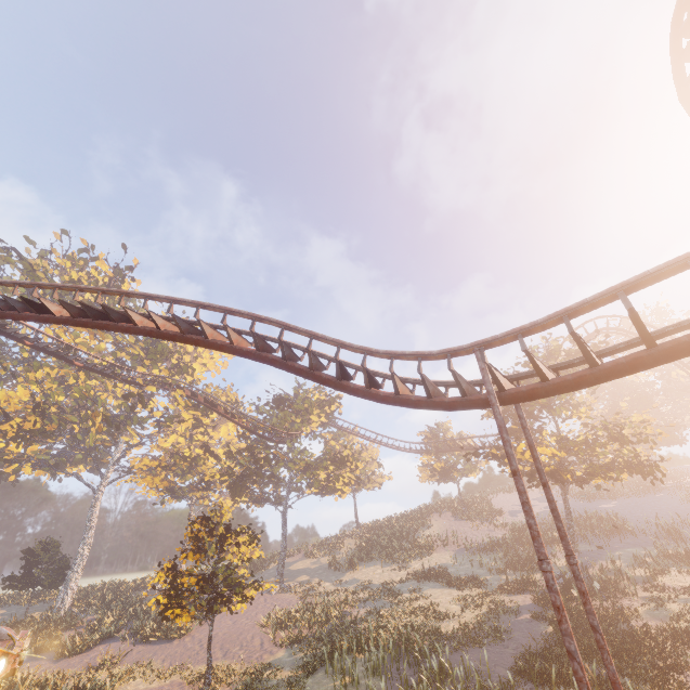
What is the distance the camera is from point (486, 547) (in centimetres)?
3234

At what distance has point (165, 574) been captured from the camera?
17.3 m

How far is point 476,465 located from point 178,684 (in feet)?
125

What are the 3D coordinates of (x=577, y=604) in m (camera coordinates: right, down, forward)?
(13.06, 14.62, 19.43)

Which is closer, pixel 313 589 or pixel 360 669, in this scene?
pixel 360 669

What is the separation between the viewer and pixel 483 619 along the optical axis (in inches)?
758

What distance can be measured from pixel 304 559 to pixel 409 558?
46.9 ft

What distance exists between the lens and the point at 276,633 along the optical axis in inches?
822

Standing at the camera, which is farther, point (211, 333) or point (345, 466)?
point (345, 466)

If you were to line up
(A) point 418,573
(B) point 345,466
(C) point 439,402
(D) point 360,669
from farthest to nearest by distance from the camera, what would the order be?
1. (B) point 345,466
2. (A) point 418,573
3. (D) point 360,669
4. (C) point 439,402

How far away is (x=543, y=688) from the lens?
12606mm

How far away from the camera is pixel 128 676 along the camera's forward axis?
18777 millimetres

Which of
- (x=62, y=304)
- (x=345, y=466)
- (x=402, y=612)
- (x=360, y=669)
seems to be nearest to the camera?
(x=62, y=304)

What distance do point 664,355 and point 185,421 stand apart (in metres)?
41.1

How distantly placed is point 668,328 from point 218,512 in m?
20.8

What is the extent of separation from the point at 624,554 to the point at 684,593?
745 centimetres

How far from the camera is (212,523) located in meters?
19.5

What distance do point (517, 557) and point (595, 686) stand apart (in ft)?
56.6

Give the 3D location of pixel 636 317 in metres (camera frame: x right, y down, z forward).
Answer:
(4.92, -0.45, 5.87)

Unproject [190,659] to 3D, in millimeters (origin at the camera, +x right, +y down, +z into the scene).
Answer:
(-8701, 17663, 19378)

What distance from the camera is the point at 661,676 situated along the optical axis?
12.4 m

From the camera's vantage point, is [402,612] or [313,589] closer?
[402,612]

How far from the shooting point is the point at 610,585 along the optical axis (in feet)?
64.2
